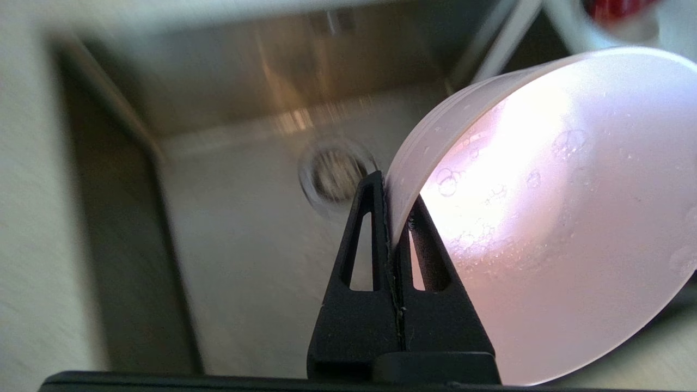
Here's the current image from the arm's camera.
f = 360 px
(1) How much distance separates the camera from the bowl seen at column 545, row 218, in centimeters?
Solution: 18.4 cm
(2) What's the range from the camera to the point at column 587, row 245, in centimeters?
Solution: 17.8 cm
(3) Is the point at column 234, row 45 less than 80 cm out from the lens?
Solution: yes
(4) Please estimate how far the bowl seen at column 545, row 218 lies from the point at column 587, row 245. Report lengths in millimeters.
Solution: 23 mm
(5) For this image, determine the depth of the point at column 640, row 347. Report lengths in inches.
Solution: 11.8 in
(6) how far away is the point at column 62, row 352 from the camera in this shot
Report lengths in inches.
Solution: 8.3 in
